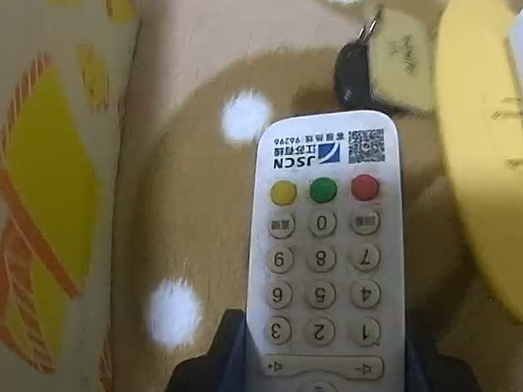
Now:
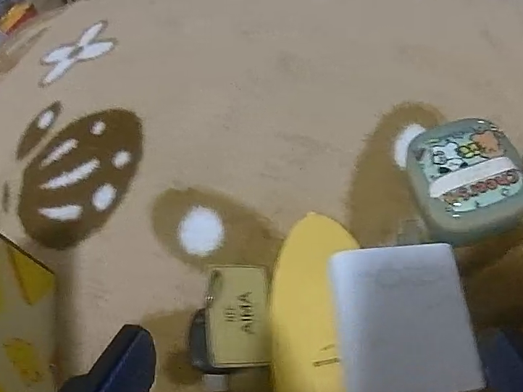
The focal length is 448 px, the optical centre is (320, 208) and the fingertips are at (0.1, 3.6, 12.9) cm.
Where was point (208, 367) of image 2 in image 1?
[366, 100]
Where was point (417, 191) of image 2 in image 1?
out of view
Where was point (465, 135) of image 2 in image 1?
out of view
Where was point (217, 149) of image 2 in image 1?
out of view
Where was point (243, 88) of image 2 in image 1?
out of view
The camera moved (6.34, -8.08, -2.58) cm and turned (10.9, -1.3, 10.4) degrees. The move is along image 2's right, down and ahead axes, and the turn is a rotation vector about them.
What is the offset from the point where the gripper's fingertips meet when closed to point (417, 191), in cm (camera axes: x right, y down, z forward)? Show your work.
Match in image 1: out of view, so can't triangulate
Depth ~ 20.3 cm
Right of the camera = (x - centre x) * depth / focal length = (417 - 320) * 20.3 / 448 = 4.4 cm
Down from the camera = (y - centre y) * depth / focal length = (191 - 208) * 20.3 / 448 = -0.8 cm
Offset = (right, down, depth) - fingertips = (4.4, -0.8, 20.3) - (0.1, 3.6, 12.9) = (4.3, -4.4, 7.4) cm
If I closed now, would that point be between the fingertips? no
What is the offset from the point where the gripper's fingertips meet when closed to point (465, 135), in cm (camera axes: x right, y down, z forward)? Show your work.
Match in image 1: out of view, so can't triangulate
Depth ~ 20.2 cm
Right of the camera ~ 6.8 cm
Down from the camera ~ -3.4 cm
Offset = (right, down, depth) - fingertips = (6.8, -3.4, 20.2) - (0.1, 3.6, 12.9) = (6.7, -7.0, 7.3) cm
If I closed now, would that point be between the fingertips? no
